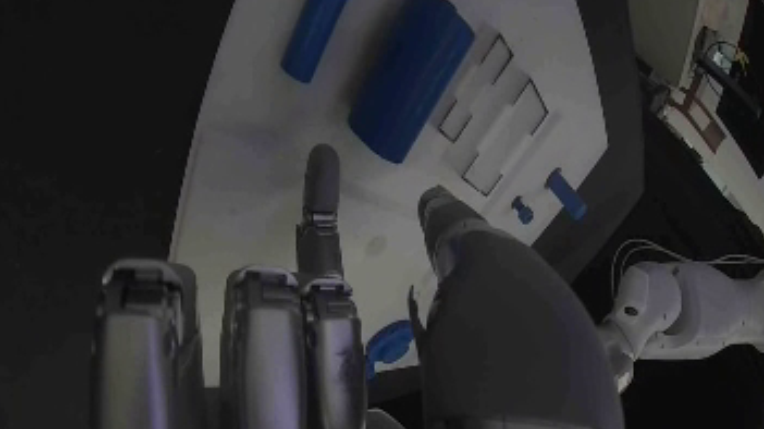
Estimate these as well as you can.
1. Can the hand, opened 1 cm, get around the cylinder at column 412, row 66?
No
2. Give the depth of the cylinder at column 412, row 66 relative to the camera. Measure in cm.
10.9 cm
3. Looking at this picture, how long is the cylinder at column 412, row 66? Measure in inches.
2.3 in
